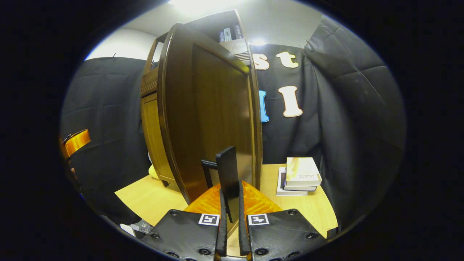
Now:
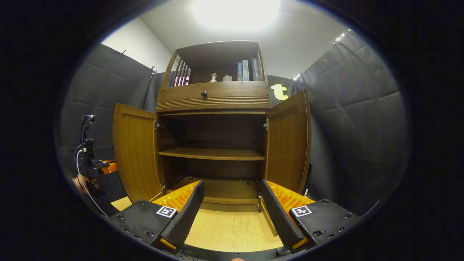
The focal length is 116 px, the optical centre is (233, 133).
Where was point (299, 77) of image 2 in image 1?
[306, 44]
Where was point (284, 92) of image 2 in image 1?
[292, 59]
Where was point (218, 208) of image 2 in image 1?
hidden
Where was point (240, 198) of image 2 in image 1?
hidden
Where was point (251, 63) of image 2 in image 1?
[233, 30]
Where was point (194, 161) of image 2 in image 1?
hidden
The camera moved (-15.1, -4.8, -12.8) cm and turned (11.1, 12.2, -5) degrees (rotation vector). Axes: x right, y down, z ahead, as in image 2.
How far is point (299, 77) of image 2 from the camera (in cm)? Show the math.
Match in image 1: (306, 44)
Lens distortion: too large to triangulate
Estimated depth ≈ 111.4 cm
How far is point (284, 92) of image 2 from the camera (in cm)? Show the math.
Match in image 1: (292, 59)
Lens distortion: too large to triangulate
Estimated depth ≈ 125.2 cm
